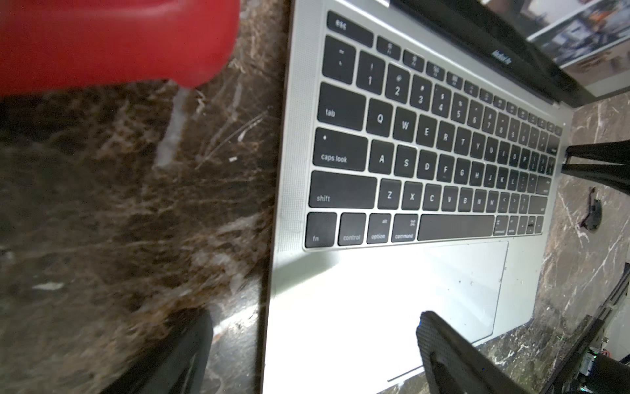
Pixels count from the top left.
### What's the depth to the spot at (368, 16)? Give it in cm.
roughly 10.5 cm

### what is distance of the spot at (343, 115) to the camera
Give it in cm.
roughly 10.7 cm

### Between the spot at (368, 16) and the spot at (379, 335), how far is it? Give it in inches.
roughly 6.7 in

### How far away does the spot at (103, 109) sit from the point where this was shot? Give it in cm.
roughly 7.4 cm

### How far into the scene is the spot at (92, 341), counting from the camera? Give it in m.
roughly 0.081 m

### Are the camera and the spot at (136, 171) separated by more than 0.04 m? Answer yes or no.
yes

